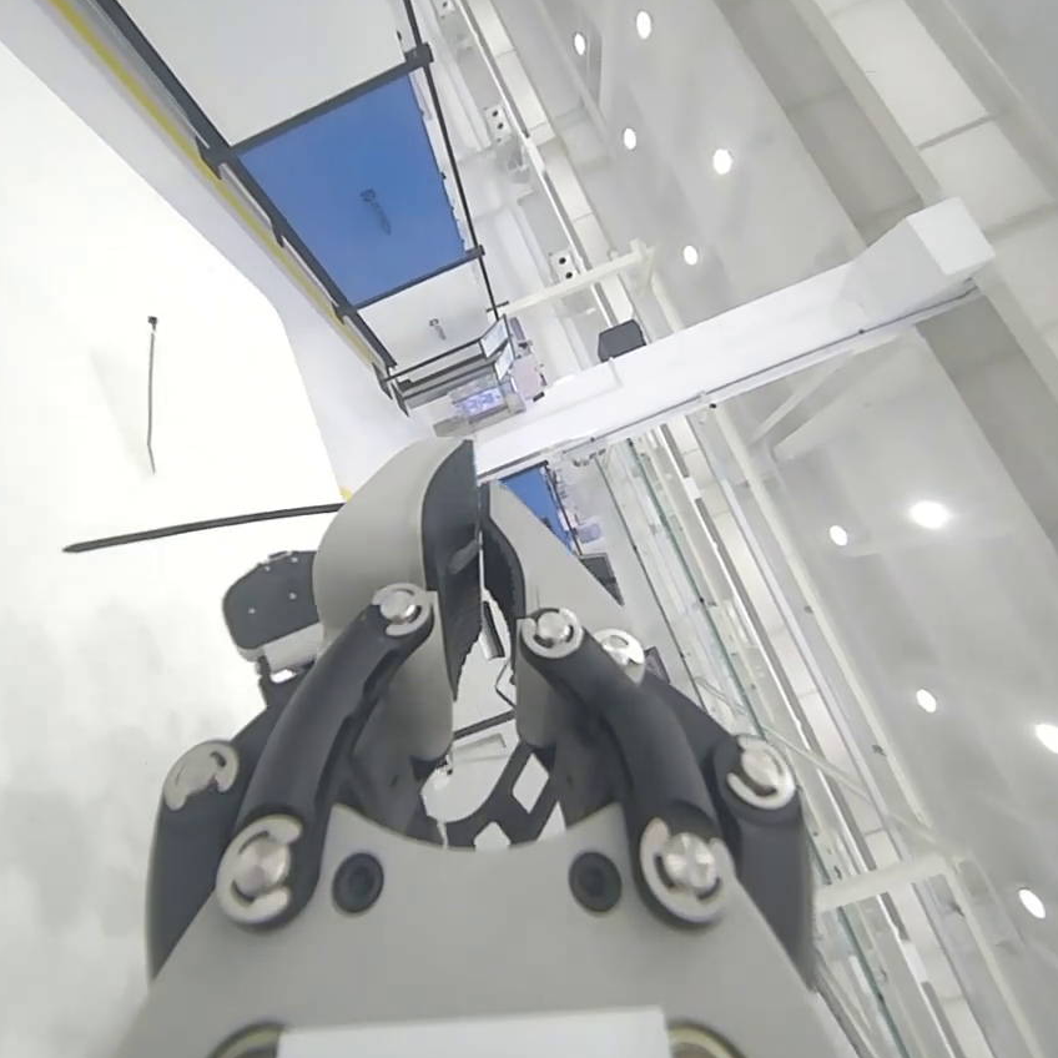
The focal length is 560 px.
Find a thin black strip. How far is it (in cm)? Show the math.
Location: (417, 59)
Endpoints: (236, 155), (429, 51)
Span in pixels = √((429 − 236)² + (155 − 51)²) = 219 px
True span ≈ 82.1 cm
Distance = focal length × true span / span in pixels = 560 × 82.1 / 219 = 209.9 cm
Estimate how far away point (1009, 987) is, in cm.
367.4
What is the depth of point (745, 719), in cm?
482.4
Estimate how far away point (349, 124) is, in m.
2.18
